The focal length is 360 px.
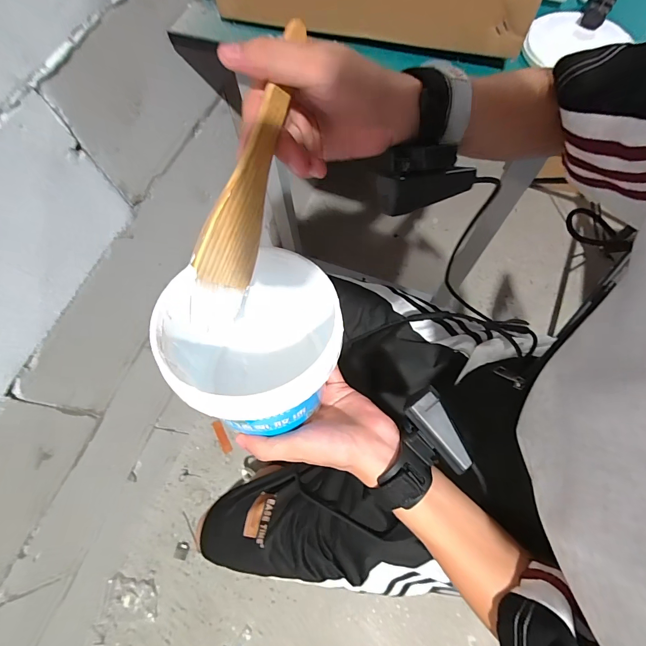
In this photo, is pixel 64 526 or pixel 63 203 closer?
pixel 63 203

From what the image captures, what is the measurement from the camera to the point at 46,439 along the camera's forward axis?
547 millimetres

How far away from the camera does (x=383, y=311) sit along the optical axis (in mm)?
531

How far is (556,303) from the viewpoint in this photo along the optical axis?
1.11 meters

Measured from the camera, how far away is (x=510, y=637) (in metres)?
0.26

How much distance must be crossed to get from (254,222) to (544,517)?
0.29m

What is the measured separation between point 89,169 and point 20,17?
151mm

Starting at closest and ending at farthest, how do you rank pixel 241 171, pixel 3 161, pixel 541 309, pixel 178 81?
pixel 241 171 < pixel 3 161 < pixel 178 81 < pixel 541 309

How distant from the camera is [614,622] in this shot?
19.2 cm

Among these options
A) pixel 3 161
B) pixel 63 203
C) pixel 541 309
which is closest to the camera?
pixel 3 161

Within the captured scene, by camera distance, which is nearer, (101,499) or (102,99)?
(102,99)

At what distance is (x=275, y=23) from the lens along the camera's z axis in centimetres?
47.8

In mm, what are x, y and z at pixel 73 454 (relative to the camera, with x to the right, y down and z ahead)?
(-415, 219, 596)

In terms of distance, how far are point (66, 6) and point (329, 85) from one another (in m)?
0.38

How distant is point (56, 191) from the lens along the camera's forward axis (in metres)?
0.43

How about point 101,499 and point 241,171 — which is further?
point 101,499

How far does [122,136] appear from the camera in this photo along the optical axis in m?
0.49

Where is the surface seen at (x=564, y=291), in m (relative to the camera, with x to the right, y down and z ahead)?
(0.760, -0.100, 1.120)

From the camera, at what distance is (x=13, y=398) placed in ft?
1.54

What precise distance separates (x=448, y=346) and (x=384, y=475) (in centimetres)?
25.4

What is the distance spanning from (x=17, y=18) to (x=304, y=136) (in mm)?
332

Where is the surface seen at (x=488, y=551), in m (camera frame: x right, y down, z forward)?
(0.132, 0.182, 0.283)

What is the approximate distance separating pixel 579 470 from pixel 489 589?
12.3cm
